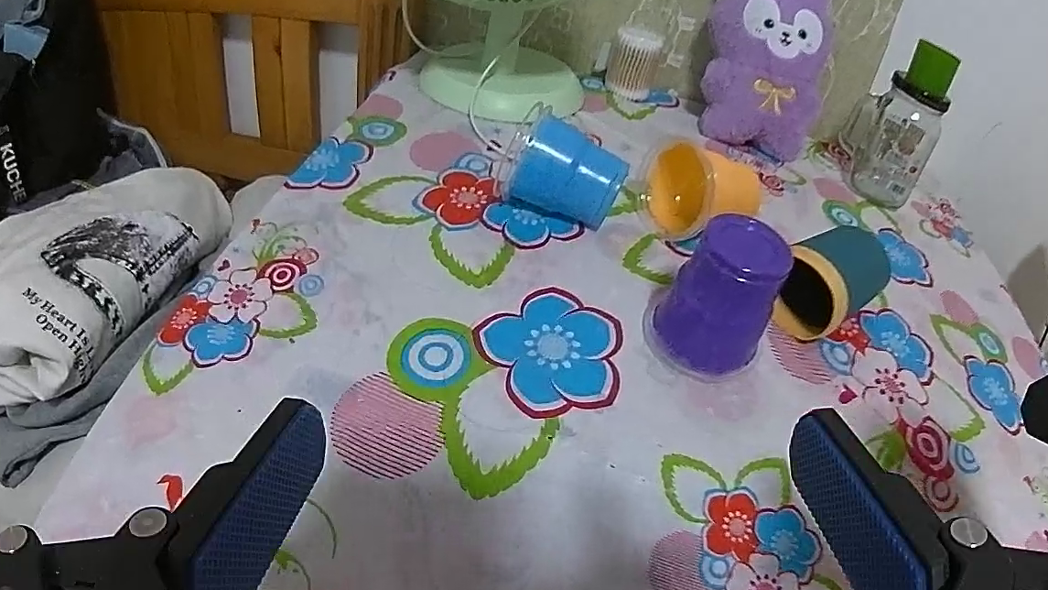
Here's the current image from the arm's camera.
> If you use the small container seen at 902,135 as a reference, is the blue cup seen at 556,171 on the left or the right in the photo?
left
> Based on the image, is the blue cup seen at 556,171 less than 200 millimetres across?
Yes
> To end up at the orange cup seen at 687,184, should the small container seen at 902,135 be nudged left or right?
left
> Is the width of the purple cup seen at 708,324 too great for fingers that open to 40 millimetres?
Yes
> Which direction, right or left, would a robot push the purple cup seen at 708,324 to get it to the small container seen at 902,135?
right
